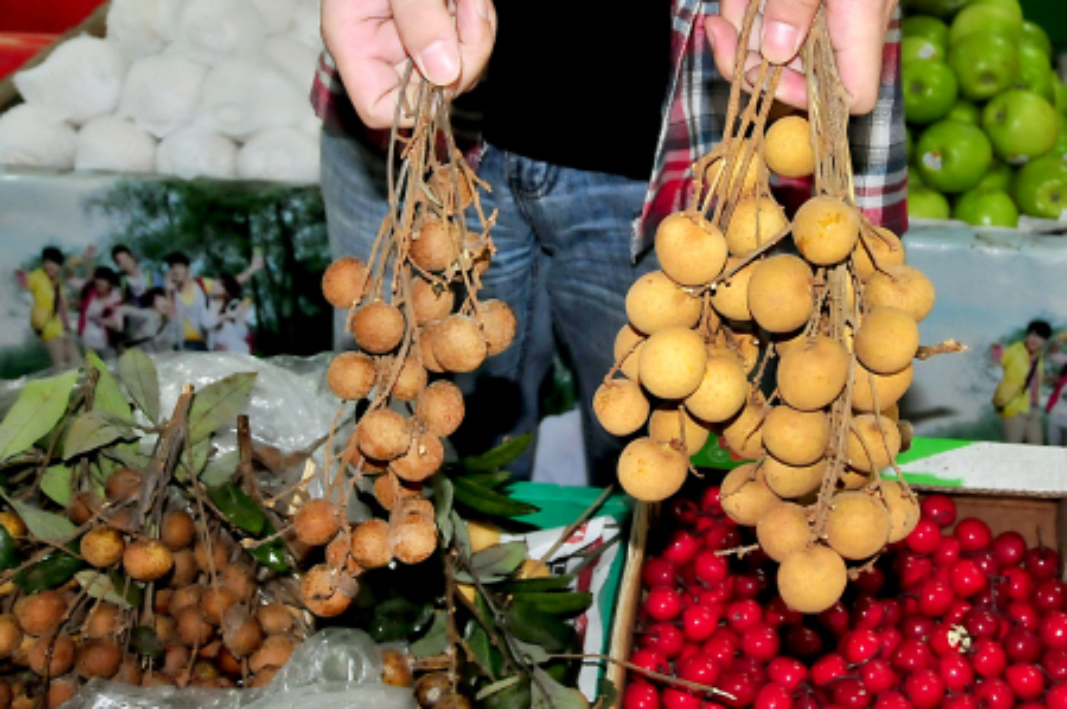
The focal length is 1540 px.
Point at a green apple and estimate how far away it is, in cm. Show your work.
Pixel: (954, 155)
Endpoints: (918, 162), (992, 150)
Apparent size = sqrt((992 - 918)^2 + (162 - 150)^2) = 75 px
Real size ≈ 5.4 cm
Distance = focal length * real size / apparent size = 1540 * 5.4 / 75 = 110.9 cm
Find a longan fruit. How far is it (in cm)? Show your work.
Pixel: (660, 304)
Endpoints: (627, 297), (700, 311)
Apparent size = sqrt((700 - 627)^2 + (311 - 297)^2) = 74 px
Real size ≈ 2.7 cm
Distance = focal length * real size / apparent size = 1540 * 2.7 / 74 = 56.2 cm
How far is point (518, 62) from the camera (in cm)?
78.8
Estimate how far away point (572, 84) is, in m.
0.785
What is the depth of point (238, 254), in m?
1.069
